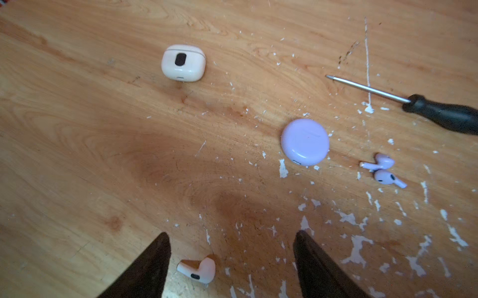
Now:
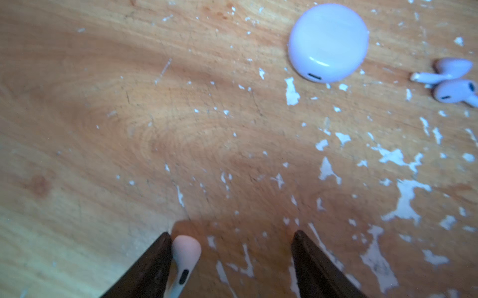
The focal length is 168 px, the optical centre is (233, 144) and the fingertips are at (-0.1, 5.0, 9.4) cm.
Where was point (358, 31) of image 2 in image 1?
[323, 138]
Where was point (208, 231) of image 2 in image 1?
[225, 263]
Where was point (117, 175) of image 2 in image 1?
[167, 219]
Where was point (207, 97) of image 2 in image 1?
[228, 168]
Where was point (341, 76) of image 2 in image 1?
[314, 163]
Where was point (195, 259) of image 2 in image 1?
[211, 276]
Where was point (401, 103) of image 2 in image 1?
[354, 181]
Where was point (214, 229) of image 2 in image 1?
[230, 262]
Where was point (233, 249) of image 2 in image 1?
[242, 278]
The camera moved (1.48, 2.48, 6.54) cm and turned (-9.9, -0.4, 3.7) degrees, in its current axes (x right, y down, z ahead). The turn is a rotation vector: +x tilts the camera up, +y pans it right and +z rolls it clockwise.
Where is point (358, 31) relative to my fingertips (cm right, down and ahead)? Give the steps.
Match in image 1: (323, 138)
Lens distortion: small
Without the rotation = (323, 138) rotated by (9.9, 0.4, -3.7) degrees = (325, 102)
Shift in y = 102 - 31 = 71 px
Pixels from centre = 102 - 144 = -42 px
Depth = (focal length * move down - pixels from centre * move ahead) / shift = (168 * 2.48 - (-42) * 6.54) / 71 = (416.64 - (-274.68)) / 71 = 691.32 / 71 = 9.7 cm
Right of the camera ~ 7.3 cm
Down from the camera ~ -6.2 cm
Offset = (right, down, depth) - fingertips = (7.3, -6.2, 9.7) - (-0.1, 5.0, 9.4) = (7.4, -11.2, 0.3) cm
Between the fingers? no
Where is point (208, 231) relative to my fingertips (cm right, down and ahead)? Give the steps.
Match in image 1: (225, 263)
Lens distortion: small
Without the rotation = (225, 263) rotated by (9.9, 0.4, -3.7) degrees = (233, 224)
Shift in x = 233 - 208 = 25 px
Pixels from centre = 233 - 233 = 0 px
Depth = (focal length * move right - pixels from centre * move ahead) / shift = (168 * 1.48 - 0 * 6.54) / 25 = (248.64 - 0) / 25 = 248.64 / 25 = 9.9 cm
Right of the camera ~ -1.5 cm
Down from the camera ~ 4.9 cm
Offset = (right, down, depth) - fingertips = (-1.5, 4.9, 9.9) - (-0.1, 5.0, 9.4) = (-1.4, -0.1, 0.5) cm
Between the fingers? maybe
